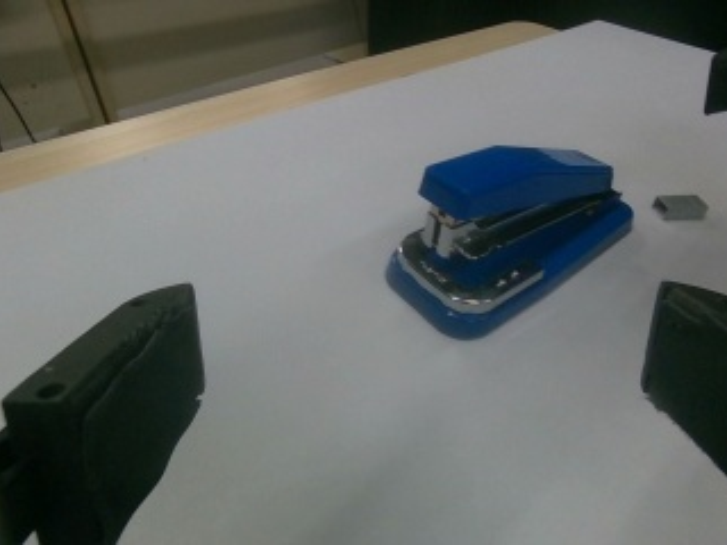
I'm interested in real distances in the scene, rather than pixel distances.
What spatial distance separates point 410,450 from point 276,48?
157.1cm

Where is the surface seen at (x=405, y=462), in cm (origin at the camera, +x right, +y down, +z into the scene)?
(1.4, 6.3, 16.2)

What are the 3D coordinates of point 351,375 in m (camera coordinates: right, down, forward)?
(-0.005, 0.039, 0.187)

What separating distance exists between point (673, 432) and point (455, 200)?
11.2 centimetres

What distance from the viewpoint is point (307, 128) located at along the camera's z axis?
33.6cm

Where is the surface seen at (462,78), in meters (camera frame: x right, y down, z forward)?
(0.082, -0.162, 0.408)

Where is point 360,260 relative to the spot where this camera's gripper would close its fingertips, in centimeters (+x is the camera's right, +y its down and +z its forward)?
(-1.3, -1.2, 12.4)

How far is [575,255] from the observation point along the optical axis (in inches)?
9.03

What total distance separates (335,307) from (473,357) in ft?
0.203

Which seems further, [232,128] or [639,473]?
[232,128]

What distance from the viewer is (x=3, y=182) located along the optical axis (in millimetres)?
317

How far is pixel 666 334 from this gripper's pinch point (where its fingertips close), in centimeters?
5.0

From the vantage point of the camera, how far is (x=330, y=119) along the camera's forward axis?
34.7 centimetres

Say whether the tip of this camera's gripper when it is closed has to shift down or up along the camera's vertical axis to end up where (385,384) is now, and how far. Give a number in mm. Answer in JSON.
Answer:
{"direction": "down", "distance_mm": 36}

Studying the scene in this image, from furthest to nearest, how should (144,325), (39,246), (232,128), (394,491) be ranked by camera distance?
1. (232,128)
2. (39,246)
3. (394,491)
4. (144,325)

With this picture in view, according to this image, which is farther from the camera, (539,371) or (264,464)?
(539,371)

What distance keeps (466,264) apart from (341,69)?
33.7cm

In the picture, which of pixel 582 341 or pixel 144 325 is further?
pixel 582 341

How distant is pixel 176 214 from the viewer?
26.1 centimetres

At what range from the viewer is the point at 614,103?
0.376 m

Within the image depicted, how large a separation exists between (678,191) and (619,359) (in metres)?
0.149

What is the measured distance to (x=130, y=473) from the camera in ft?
0.222

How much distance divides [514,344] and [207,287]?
13.5 cm

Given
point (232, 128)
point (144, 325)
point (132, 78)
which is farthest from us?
point (132, 78)

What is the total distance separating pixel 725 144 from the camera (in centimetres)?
33.2

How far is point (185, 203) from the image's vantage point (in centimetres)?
26.9

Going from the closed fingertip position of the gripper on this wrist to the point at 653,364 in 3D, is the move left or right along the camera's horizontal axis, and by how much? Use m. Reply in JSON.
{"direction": "right", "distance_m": 0.039}
